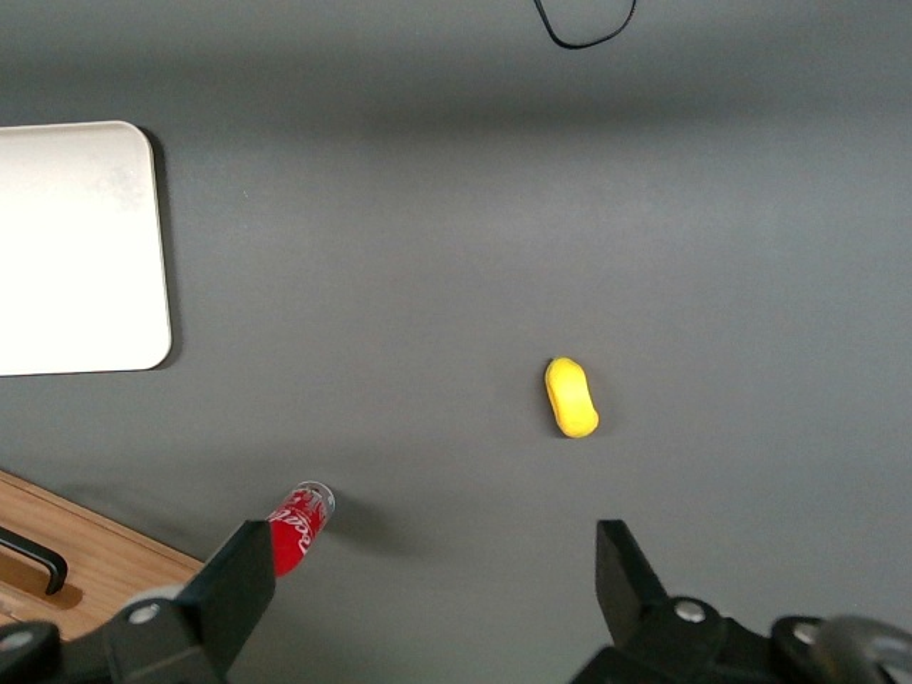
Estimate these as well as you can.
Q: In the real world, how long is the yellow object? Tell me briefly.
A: The longest side of the yellow object is approximately 8.5cm.
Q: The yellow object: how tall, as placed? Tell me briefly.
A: As it sits, the yellow object is 5.4cm tall.
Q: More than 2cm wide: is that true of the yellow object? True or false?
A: true
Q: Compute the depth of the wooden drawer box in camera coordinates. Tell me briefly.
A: The wooden drawer box lies at roughly 56.5cm from the camera.
